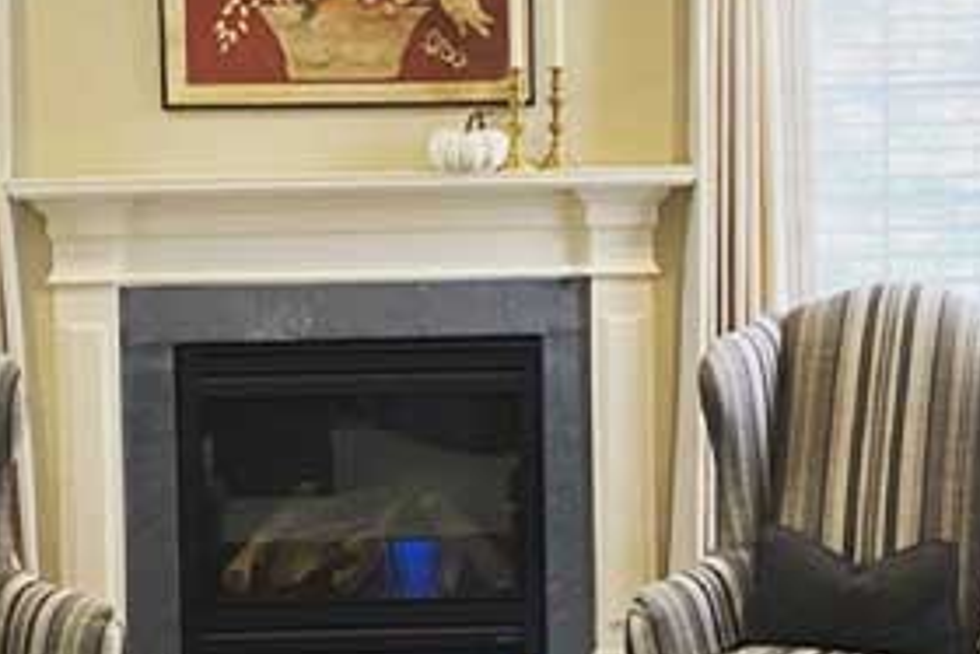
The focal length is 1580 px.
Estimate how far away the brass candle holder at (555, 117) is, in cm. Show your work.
Opposite edges: (561, 66), (550, 169)
True size ≈ 25.2 cm
Apparent size = √((561 - 550)² + (169 - 66)²) = 104 px
Distance from the camera = focal length × true size / apparent size = 1580 × 25.2 / 104 = 382.8 cm
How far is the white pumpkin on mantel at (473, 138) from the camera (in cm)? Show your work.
Opposite edges: (428, 142), (510, 142)
True size ≈ 19.1 cm
Apparent size = 510 - 428 = 82 px
Distance from the camera = focal length × true size / apparent size = 1580 × 19.1 / 82 = 368.0 cm
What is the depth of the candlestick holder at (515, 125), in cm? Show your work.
Opposite edges: (515, 67), (515, 171)
True size ≈ 25.2 cm
Apparent size = 171 - 67 = 104 px
Distance from the camera = focal length × true size / apparent size = 1580 × 25.2 / 104 = 382.8 cm
